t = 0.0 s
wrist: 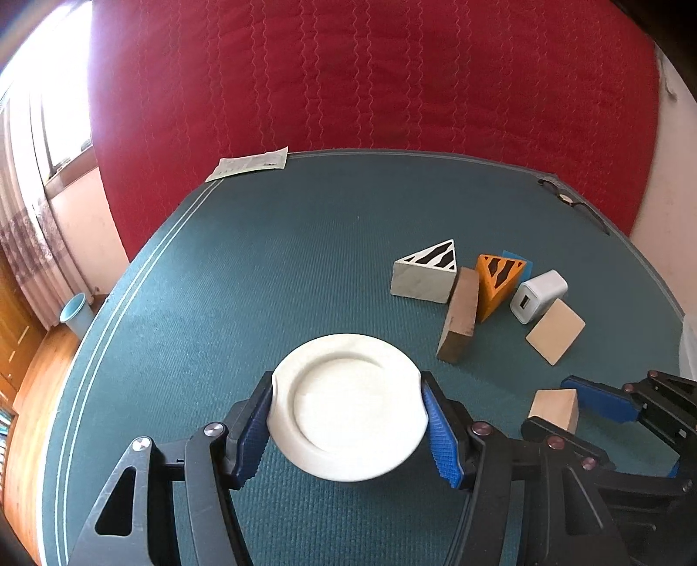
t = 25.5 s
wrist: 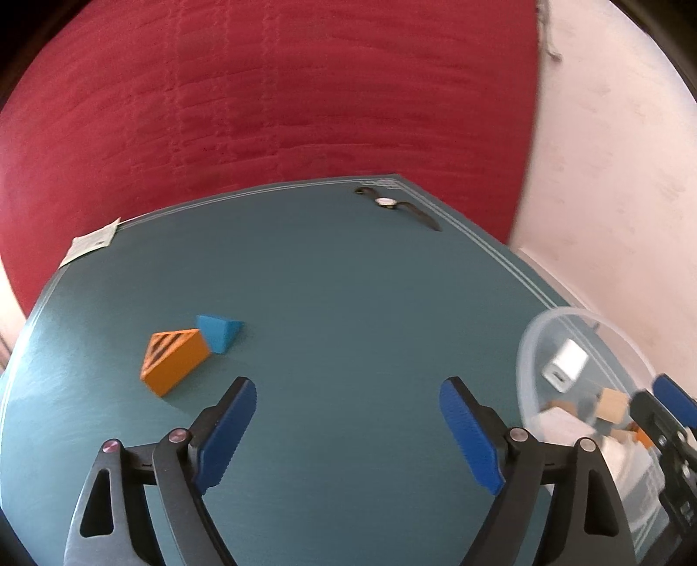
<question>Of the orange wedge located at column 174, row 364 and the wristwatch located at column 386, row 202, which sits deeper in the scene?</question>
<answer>wristwatch</answer>
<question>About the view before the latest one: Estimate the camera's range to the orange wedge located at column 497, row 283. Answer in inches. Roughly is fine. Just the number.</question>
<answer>6</answer>
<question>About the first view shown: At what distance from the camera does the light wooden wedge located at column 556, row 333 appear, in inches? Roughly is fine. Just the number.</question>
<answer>6</answer>
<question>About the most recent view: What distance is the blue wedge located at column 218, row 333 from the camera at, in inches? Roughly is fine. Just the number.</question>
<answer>8</answer>
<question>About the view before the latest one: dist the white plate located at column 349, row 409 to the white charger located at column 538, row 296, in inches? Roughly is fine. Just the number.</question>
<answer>6</answer>
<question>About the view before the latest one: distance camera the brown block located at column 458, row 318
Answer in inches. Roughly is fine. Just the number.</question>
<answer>6</answer>
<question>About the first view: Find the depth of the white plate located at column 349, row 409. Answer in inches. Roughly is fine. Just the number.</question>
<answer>4</answer>
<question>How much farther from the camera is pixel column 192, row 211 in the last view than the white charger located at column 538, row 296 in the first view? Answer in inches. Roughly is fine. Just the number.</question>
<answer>10</answer>
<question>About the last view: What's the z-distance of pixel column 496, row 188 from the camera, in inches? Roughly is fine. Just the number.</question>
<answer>27</answer>
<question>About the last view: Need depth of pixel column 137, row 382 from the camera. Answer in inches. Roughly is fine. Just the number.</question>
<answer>7</answer>
